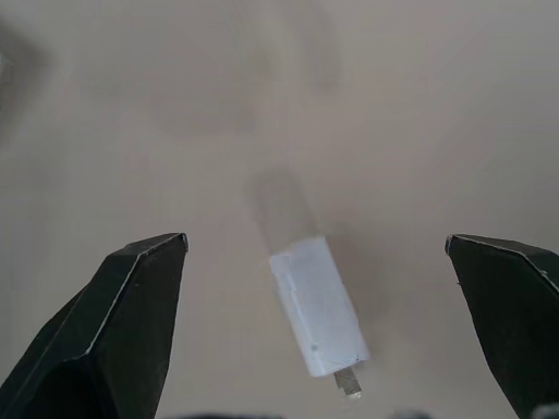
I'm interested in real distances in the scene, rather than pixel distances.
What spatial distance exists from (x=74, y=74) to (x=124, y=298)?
15.4 centimetres

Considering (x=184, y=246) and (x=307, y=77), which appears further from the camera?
(x=307, y=77)

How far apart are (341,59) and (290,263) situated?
0.10 m

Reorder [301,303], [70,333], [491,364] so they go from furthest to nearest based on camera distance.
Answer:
1. [301,303]
2. [491,364]
3. [70,333]

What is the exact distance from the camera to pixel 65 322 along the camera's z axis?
0.06m

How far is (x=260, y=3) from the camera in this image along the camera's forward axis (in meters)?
0.20

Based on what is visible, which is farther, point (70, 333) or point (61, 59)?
point (61, 59)

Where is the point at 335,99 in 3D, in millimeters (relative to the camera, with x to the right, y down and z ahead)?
(25, -50, 197)

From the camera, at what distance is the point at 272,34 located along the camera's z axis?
0.20 m

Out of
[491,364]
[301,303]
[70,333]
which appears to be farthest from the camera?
[301,303]

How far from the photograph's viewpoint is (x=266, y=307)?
0.18 metres

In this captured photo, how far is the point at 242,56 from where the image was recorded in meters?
0.19

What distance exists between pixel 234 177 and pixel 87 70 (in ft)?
0.26

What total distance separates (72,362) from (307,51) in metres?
0.17

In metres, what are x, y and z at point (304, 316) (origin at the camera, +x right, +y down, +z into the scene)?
(0.009, 0.039, 0.159)

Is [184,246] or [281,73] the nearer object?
[184,246]

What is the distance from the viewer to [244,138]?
19.4 cm

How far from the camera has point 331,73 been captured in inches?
7.74

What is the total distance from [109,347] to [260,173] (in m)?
0.14

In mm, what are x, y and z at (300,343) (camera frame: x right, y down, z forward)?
(8, 55, 176)

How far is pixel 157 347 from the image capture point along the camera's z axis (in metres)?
0.08

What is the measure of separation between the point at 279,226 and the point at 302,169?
2.8cm

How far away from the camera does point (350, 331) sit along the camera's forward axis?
0.523 ft
